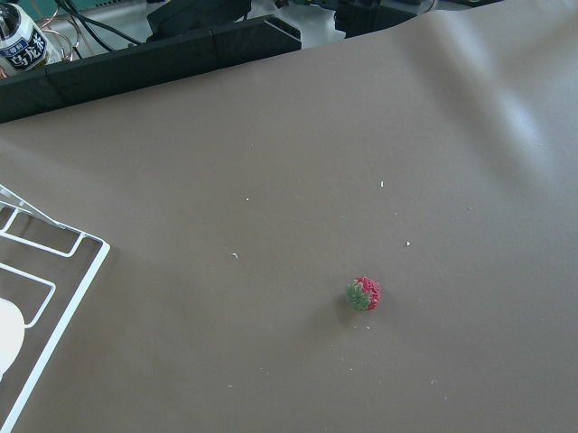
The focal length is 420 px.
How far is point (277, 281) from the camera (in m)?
0.418
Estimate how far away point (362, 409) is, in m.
0.377
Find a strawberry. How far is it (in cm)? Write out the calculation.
Position in the image: (364, 290)
Endpoints: (346, 294), (379, 294)
Apparent span = 379 − 346 = 33 px
True span ≈ 3.1 cm
Distance = focal length × true span ÷ apparent span = 420 × 3.1 ÷ 33 = 39.5 cm
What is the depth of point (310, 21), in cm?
66.9
